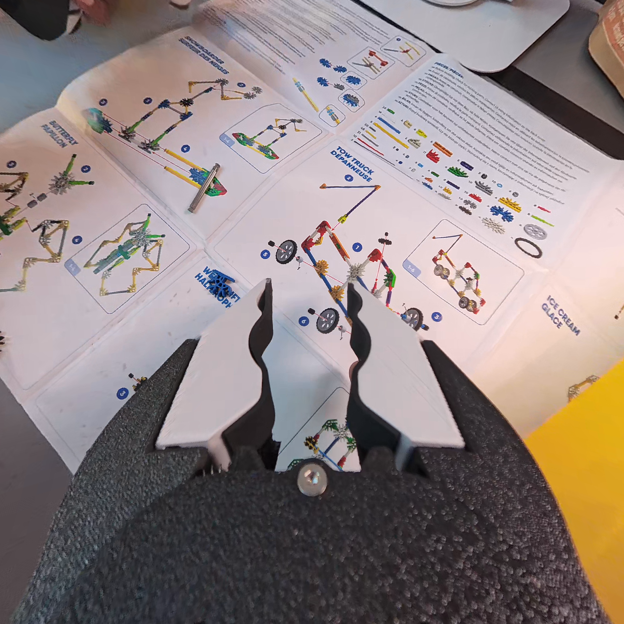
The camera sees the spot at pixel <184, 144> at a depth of 212 mm.
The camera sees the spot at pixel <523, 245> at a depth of 194 mm.
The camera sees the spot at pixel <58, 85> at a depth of 225 mm.
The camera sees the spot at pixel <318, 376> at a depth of 166 mm.
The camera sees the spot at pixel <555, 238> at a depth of 196 mm.
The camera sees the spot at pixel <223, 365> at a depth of 83 mm.
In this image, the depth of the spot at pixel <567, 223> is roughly 200 mm.
